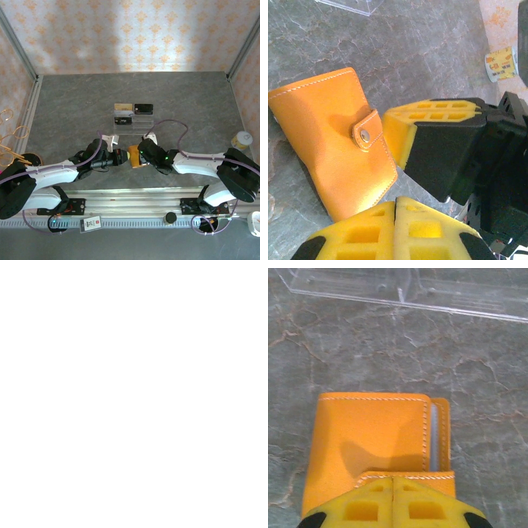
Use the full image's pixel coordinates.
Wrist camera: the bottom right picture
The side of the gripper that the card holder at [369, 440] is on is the left.
